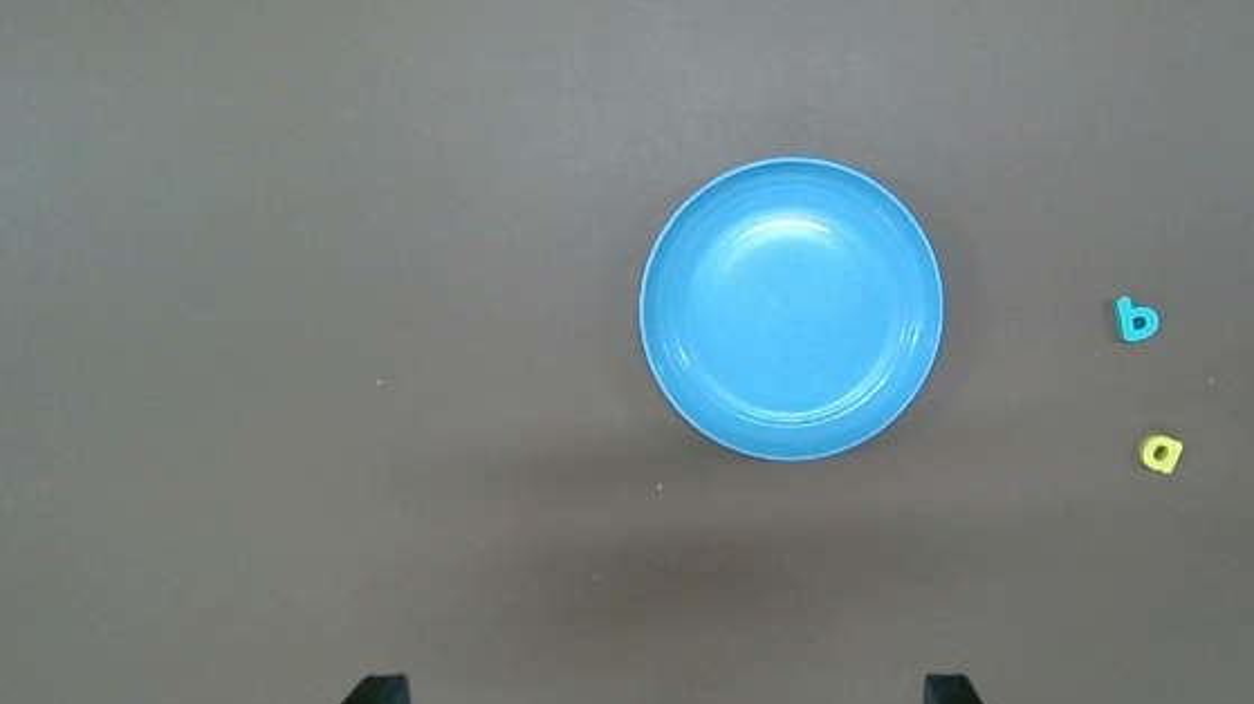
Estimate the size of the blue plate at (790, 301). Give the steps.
Real size ≈ 19.5 cm
Opposite edges: (640, 309), (941, 309)
Size in pixels = 941 − 640 = 301 px
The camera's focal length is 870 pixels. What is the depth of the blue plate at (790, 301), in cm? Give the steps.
Distance from the camera = focal length × real size ÷ size in pixels = 870 × 19.5 ÷ 301 = 56.4 cm
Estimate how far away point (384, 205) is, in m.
0.575
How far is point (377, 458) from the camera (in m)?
0.602
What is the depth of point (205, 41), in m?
0.559
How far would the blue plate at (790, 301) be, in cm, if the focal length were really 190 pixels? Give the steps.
Distance from the camera = focal length × real size ÷ size in pixels = 190 × 19.5 ÷ 301 = 12.3 cm
